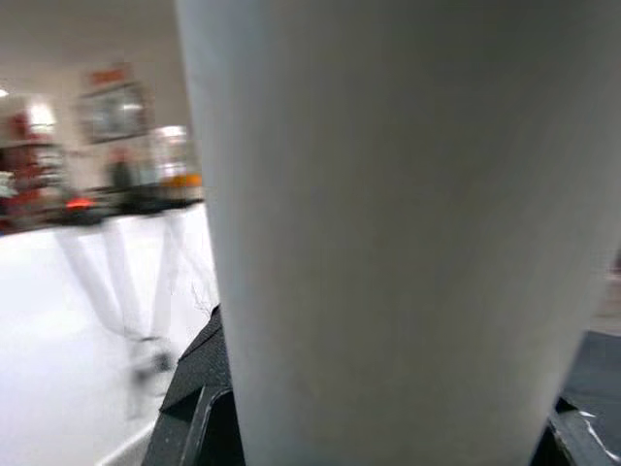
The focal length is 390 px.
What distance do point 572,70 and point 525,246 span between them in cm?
1.8

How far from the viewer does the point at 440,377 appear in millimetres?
48

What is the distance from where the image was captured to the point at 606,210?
0.144 feet

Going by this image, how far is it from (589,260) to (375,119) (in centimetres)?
3.1

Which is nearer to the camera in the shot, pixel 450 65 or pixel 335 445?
pixel 450 65

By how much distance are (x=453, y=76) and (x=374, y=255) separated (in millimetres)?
19

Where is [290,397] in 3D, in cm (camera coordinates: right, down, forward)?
(-0.3, 2.4, 5.5)

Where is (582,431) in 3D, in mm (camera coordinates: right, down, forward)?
(43, 32, 62)

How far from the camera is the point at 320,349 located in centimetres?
4.9

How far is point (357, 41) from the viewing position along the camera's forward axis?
36 millimetres

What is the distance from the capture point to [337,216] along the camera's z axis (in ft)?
0.138

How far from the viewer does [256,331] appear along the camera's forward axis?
53 millimetres

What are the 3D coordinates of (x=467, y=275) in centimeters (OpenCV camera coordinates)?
(1.7, 0.5, 4.3)

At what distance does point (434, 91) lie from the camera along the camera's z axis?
3.6 centimetres

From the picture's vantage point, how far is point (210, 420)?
63 millimetres

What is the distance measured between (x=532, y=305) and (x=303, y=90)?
0.036 metres

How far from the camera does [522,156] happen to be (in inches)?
1.49
